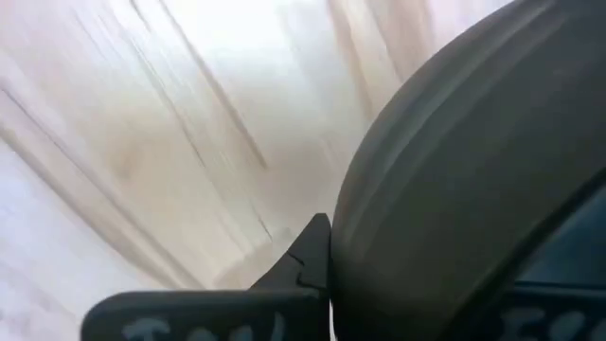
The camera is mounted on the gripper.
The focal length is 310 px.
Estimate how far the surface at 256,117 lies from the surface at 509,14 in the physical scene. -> roughly 96mm
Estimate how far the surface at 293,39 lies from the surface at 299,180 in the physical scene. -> roughly 63mm
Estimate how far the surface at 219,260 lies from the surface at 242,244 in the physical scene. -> roughly 13mm
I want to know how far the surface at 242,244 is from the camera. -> 144mm.
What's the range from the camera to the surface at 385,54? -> 148mm, roughly.
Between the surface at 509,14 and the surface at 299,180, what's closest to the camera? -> Pretty sure it's the surface at 509,14.
